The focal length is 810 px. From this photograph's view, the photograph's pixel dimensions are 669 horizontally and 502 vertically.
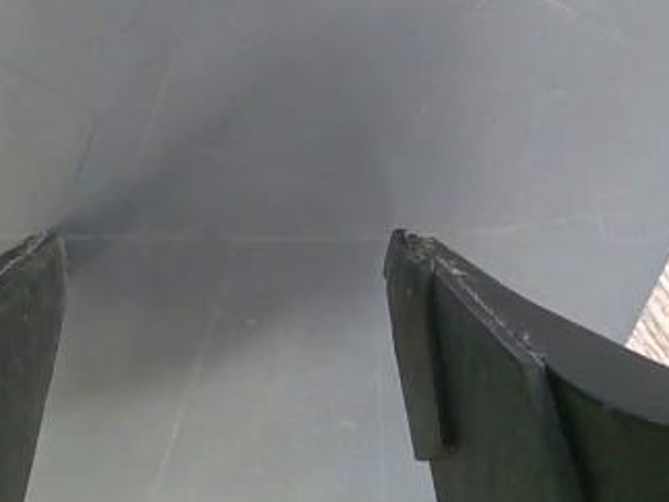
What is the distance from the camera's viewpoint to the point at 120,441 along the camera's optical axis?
0.547 ft

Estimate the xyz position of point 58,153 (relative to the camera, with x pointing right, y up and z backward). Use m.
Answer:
(-0.051, 0.018, -0.143)

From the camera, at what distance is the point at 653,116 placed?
0.18 meters

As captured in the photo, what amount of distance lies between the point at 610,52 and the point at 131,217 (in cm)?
10.2

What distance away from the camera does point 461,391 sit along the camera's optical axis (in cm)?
11.5

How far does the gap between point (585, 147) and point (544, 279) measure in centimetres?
3.0

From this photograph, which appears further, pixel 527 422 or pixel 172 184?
pixel 172 184

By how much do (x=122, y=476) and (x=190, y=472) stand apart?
0.01 meters

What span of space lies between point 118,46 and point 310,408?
0.09m

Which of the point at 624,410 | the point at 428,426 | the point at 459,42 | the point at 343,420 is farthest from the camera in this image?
the point at 343,420

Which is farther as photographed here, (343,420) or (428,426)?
(343,420)

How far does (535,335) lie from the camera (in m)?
0.10

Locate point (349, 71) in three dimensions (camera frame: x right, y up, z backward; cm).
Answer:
(0.3, 3.4, -15.4)

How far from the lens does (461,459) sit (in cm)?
11.6

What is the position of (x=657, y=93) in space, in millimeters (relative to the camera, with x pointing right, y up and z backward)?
(67, 33, -175)

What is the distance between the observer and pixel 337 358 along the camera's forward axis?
6.87 inches

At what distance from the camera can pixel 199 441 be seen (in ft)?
0.56

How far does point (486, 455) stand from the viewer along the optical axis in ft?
0.34

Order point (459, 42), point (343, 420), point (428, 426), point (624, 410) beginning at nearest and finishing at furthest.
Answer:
point (624, 410) < point (428, 426) < point (459, 42) < point (343, 420)

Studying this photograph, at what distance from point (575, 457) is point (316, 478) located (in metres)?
0.11

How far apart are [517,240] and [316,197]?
4.6 centimetres

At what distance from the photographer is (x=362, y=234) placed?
0.17 metres

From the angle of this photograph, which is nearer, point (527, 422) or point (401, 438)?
point (527, 422)
